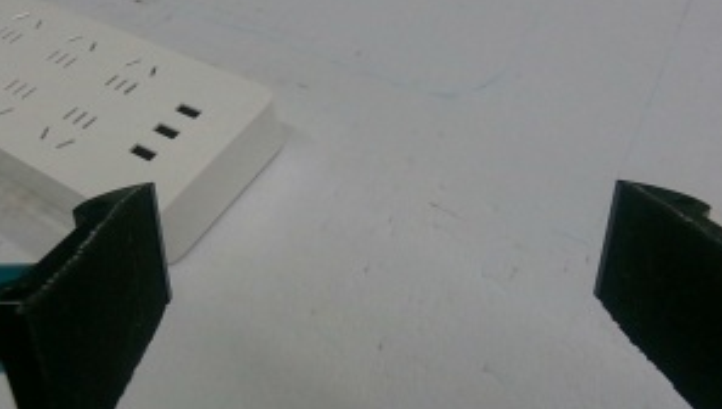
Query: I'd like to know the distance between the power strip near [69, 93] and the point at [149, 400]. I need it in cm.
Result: Approximately 14.6 cm.
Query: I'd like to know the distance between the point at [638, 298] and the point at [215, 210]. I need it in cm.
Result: Approximately 16.9 cm.
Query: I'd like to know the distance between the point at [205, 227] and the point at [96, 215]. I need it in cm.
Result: Approximately 13.8 cm.
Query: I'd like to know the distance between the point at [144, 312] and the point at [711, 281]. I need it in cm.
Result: Approximately 9.2 cm.
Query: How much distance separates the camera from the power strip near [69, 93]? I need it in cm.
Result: Depth: 23.9 cm.
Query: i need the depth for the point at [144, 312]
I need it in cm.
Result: It's roughly 9.3 cm from the lens.
